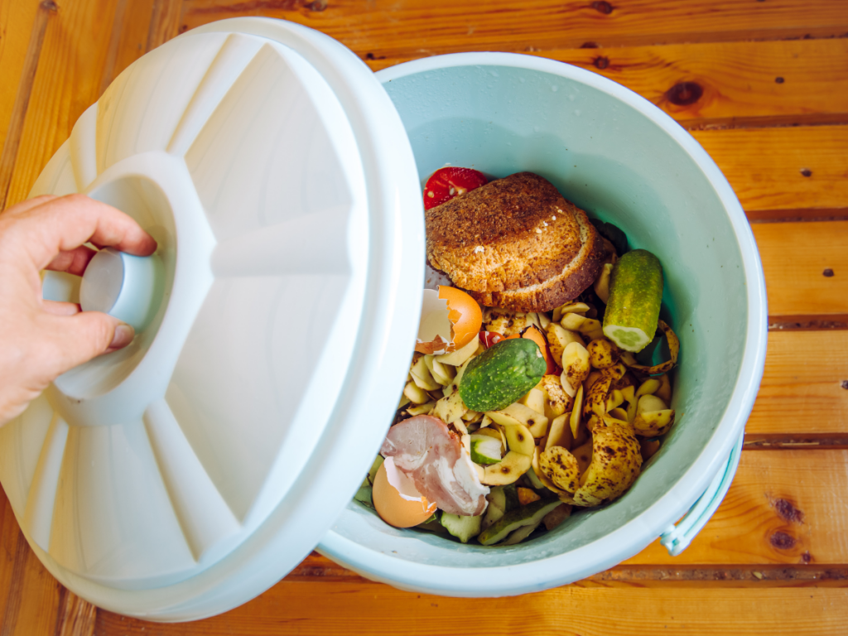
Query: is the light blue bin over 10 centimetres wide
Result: Yes.
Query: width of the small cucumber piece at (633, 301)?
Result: 2.7 centimetres.
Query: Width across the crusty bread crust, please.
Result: 10.5 centimetres.
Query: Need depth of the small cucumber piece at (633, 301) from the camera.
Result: 32.9 centimetres.
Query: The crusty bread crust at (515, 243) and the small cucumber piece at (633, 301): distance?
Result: 7.3 centimetres.
